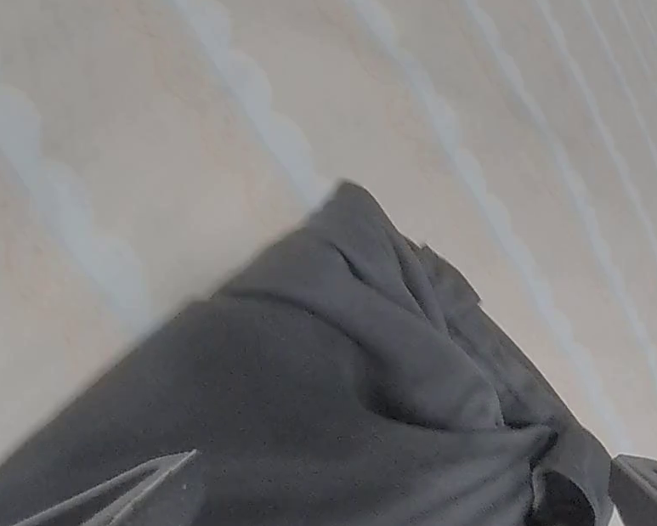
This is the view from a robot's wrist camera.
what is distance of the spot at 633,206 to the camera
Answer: I'd say 11.8in.
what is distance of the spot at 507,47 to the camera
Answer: I'd say 9.2in.
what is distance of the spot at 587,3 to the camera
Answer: I'd say 11.6in.
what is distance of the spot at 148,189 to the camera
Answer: I'd say 5.7in.
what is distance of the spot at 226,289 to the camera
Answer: I'd say 5.9in.
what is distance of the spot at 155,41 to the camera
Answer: I'd say 5.7in.
